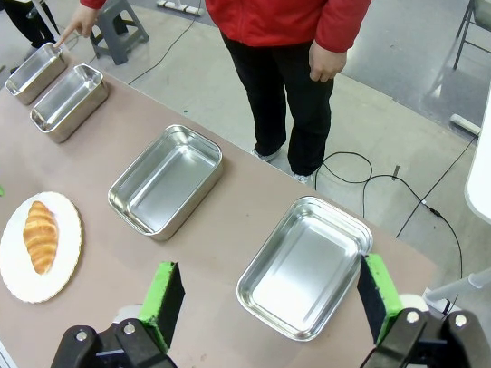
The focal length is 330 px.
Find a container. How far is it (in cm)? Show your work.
Position in the image: (295, 282)
Edges: (266, 241), (344, 293)
Apparent size = √((344 − 266)² + (293 − 241)²) = 94 px
Real size ≈ 13.2 cm
Distance = focal length × real size ÷ apparent size = 330 × 13.2 ÷ 94 = 46.3 cm
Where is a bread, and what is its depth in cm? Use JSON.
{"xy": [40, 232], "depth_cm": 49.6}
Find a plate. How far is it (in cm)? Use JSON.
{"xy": [30, 286], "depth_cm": 48.2}
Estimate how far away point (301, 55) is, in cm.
81.2
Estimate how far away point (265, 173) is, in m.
0.556
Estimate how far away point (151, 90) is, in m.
1.961
